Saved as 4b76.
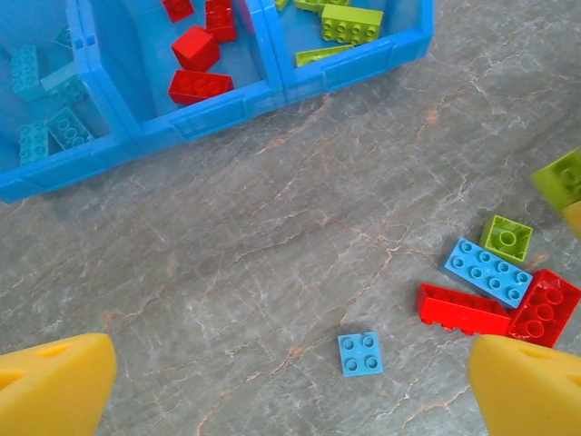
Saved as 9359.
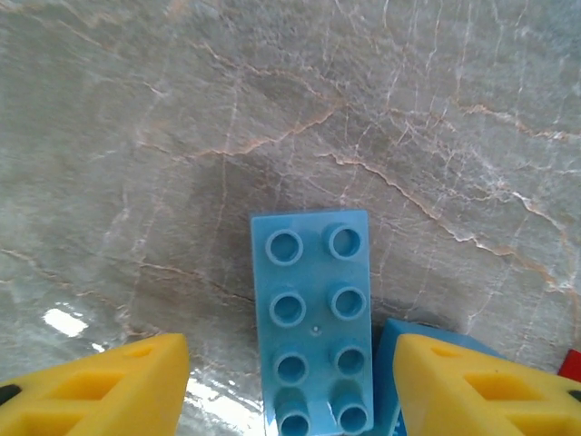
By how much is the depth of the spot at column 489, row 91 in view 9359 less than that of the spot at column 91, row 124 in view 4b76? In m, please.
0.292 m
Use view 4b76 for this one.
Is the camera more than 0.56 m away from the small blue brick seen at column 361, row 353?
Nope
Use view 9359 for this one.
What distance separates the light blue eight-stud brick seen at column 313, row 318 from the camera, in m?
Approximately 0.095 m
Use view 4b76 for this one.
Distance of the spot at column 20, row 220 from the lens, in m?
Approximately 0.385 m
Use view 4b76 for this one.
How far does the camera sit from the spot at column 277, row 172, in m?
Approximately 0.370 m
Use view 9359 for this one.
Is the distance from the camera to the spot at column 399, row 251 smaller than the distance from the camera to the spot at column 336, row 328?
Nope
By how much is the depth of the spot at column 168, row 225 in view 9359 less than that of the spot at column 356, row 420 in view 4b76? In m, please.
0.182 m
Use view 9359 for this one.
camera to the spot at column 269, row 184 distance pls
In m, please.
Approximately 0.111 m
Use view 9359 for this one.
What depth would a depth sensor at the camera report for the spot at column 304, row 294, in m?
Approximately 0.095 m
